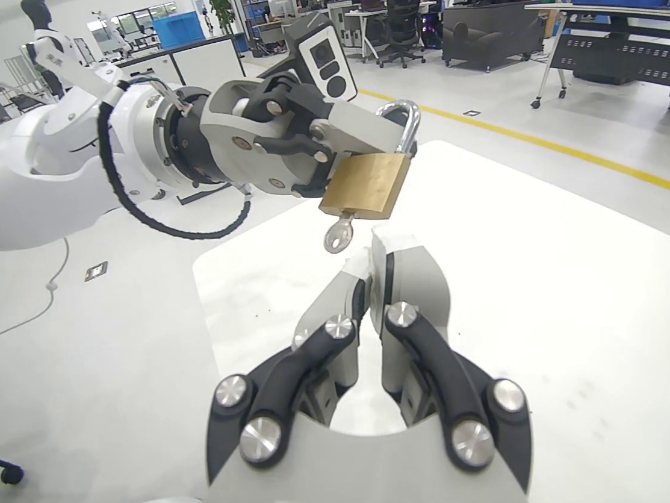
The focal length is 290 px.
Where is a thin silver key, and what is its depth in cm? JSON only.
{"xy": [339, 235], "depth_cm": 15.6}
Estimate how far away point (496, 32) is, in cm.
351.0
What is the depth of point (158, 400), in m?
1.161
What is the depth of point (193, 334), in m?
1.388
